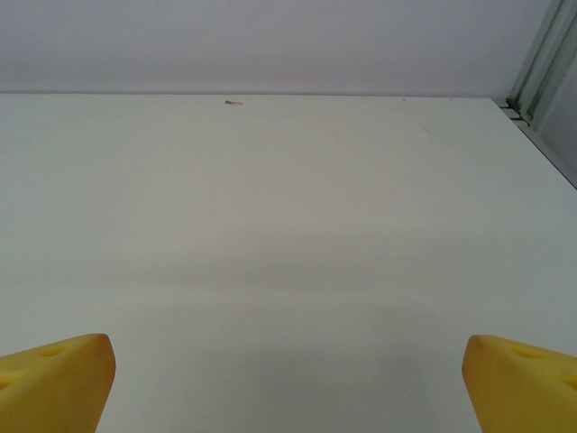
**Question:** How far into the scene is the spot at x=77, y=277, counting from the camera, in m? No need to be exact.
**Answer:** 0.25 m

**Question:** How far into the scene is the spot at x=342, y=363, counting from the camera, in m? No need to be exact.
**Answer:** 0.21 m

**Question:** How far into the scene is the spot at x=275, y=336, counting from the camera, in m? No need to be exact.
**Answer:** 0.22 m

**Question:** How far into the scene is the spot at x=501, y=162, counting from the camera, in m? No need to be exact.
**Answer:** 0.36 m

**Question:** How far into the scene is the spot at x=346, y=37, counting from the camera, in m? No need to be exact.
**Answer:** 0.43 m

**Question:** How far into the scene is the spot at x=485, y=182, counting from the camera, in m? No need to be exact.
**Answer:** 0.34 m

